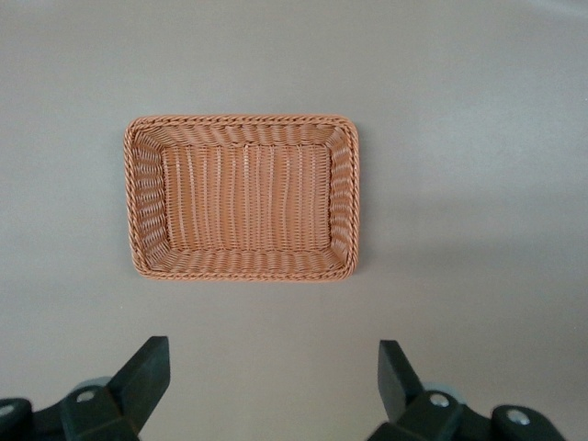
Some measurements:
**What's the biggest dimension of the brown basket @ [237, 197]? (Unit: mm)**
344

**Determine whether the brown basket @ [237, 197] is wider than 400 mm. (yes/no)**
No

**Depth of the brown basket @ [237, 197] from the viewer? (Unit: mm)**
583

